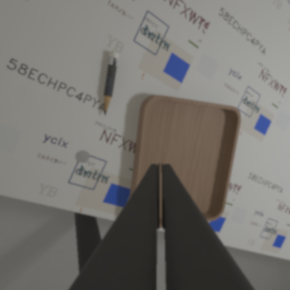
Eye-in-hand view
The tray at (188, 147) closer than 0.2 meters to the fingertips? Reply YES or NO.
NO
What's the planar correction from the current tool axis to the marker?
Shift it 0.074 meters to the left and 0.016 meters up.
On which side, left or right, of the fingers is the coin?
It's left for the coin.
